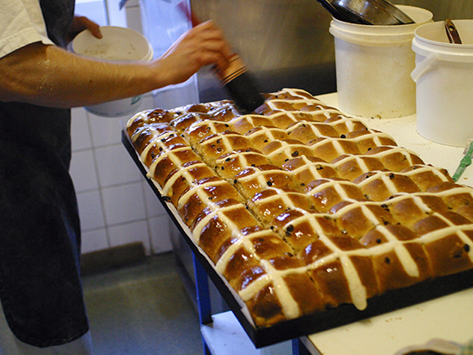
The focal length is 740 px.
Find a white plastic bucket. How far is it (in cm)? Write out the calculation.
Position in the image: (376, 66)
Edges: (366, 117), (398, 6)
Size in the image = sqrt((398 - 366)**2 + (117 - 6)**2) = 116 px
True size ~ 26.0 cm
Depth = focal length * true size / size in the image = 740 * 26.0 / 116 = 165.9 cm
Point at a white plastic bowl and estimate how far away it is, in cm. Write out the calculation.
Position in the image: (115, 52)
Edges: (110, 26), (120, 116)
Size in the image = sqrt((120 - 110)**2 + (116 - 26)**2) = 91 px
True size ~ 20.6 cm
Depth = focal length * true size / size in the image = 740 * 20.6 / 91 = 167.5 cm
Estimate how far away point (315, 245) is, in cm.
121.4
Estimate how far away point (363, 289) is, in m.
1.167
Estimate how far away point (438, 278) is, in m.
1.196
